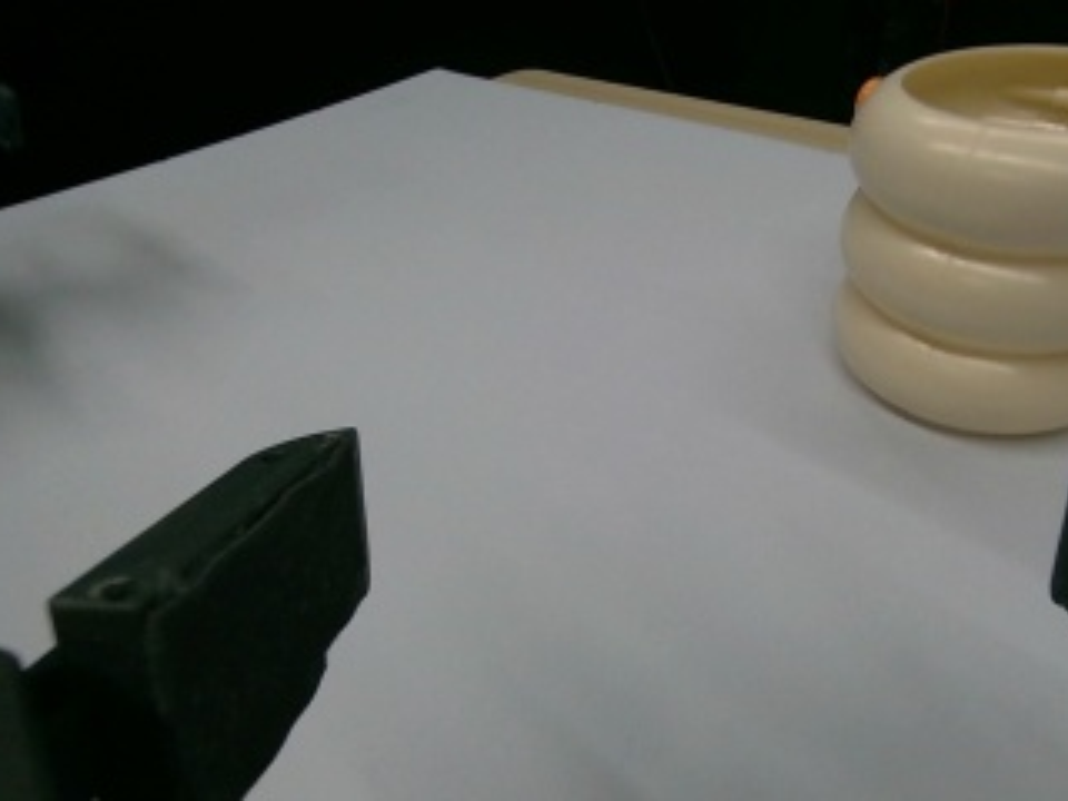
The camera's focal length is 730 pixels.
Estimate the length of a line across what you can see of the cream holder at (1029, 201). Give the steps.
True size ≈ 13.0 cm
Edges: (1014, 433), (1054, 48)
Apparent size = sqrt((1054 - 1014)^2 + (433 - 48)^2) = 387 px
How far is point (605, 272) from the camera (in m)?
0.34
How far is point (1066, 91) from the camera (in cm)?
24.4
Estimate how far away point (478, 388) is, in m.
0.28
